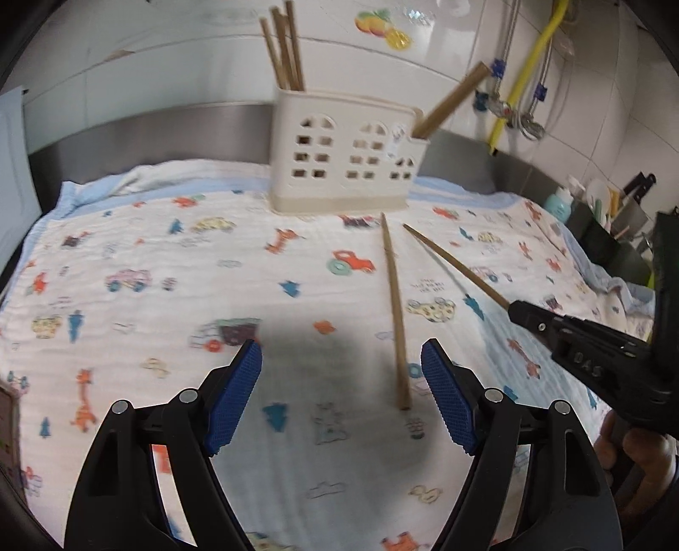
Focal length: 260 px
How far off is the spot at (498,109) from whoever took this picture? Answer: 34.2 cm
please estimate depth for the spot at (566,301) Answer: 28.5 cm
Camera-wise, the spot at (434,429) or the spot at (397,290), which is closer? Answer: the spot at (434,429)
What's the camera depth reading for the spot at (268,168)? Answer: 35.7 cm
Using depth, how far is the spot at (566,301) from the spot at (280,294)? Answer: 39.7 cm
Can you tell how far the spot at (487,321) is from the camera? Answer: 22.7 cm
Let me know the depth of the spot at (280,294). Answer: 20.8 cm
